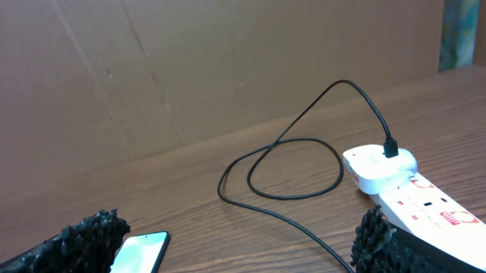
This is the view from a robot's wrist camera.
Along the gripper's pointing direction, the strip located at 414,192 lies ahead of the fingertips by 15.3 cm.
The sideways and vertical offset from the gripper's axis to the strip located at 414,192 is 19.5 cm right and 10.2 cm down.
